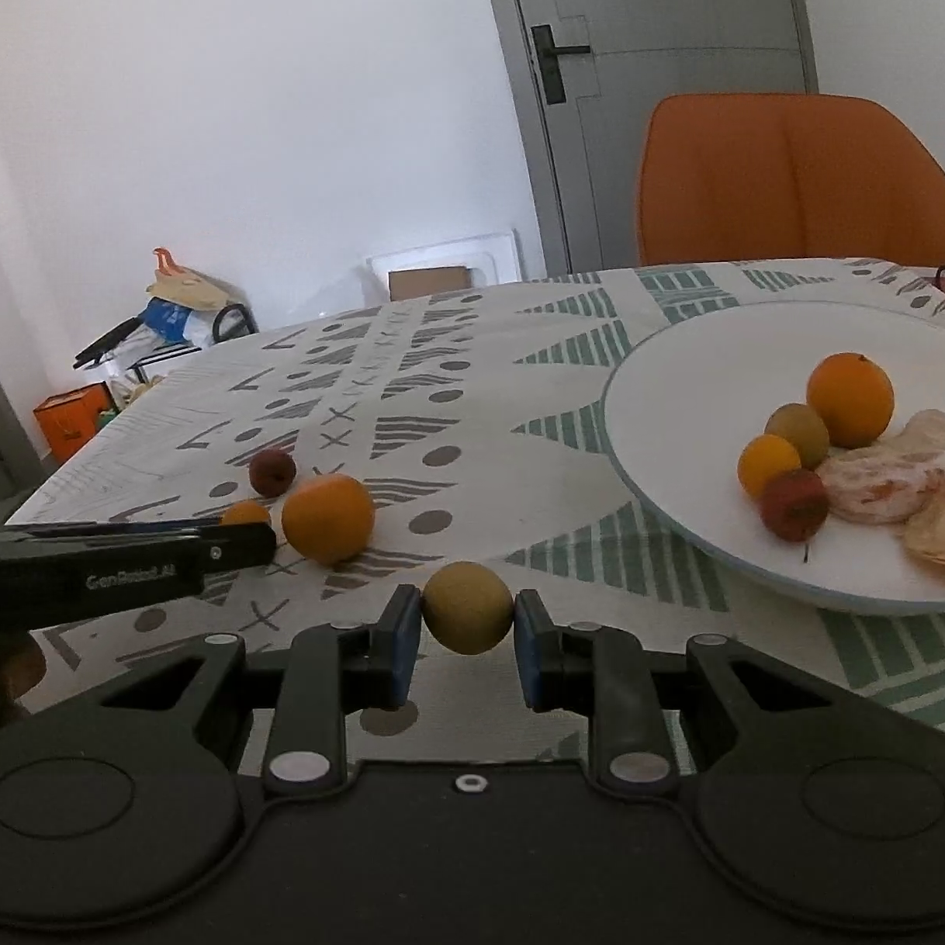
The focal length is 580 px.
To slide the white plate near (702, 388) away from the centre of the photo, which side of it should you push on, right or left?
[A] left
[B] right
A
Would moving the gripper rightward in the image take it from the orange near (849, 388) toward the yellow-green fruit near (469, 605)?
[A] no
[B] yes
A
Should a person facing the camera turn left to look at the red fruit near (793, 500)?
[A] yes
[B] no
A
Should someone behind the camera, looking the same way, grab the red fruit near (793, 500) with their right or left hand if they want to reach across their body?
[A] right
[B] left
B
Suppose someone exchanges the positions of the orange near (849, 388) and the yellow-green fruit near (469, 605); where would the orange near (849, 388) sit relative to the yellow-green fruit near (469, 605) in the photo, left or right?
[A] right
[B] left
B
